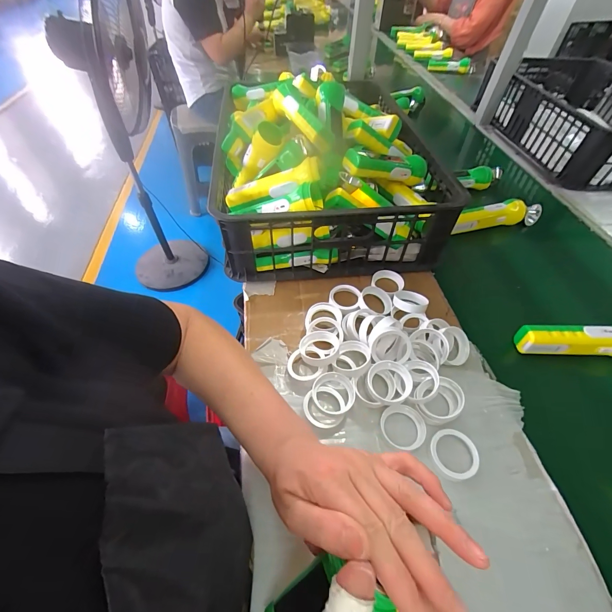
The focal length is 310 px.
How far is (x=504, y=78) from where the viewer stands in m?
0.948

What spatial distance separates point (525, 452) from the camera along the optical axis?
363 mm

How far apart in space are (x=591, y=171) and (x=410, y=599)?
3.141 ft

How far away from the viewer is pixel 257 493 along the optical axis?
0.336 meters

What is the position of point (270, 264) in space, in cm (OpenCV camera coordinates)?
(-6.1, -7.1, 51.8)

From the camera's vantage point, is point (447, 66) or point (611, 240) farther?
point (447, 66)

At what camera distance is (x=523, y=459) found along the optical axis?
1.181 ft

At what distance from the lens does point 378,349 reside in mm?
411

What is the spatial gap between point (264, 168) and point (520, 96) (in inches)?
33.94

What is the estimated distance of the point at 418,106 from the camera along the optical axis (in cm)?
108.0

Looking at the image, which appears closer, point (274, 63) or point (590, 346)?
point (590, 346)

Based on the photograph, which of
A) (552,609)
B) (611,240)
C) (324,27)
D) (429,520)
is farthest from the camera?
(324,27)

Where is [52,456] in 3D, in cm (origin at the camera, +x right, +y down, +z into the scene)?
(-13.5, 8.0, 16.3)

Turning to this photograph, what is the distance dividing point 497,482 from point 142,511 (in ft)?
1.192

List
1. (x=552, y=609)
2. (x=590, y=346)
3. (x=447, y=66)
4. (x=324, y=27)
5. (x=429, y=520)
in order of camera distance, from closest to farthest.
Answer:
1. (x=429, y=520)
2. (x=552, y=609)
3. (x=590, y=346)
4. (x=447, y=66)
5. (x=324, y=27)

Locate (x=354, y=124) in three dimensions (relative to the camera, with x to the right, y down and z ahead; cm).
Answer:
(8.5, -32.0, 53.9)

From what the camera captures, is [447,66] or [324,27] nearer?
[447,66]

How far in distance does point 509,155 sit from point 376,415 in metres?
0.920

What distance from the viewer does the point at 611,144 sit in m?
0.677

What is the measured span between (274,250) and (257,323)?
0.397 ft

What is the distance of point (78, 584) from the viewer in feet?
0.467

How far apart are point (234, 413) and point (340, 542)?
0.508ft

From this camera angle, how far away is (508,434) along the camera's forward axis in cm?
37.6
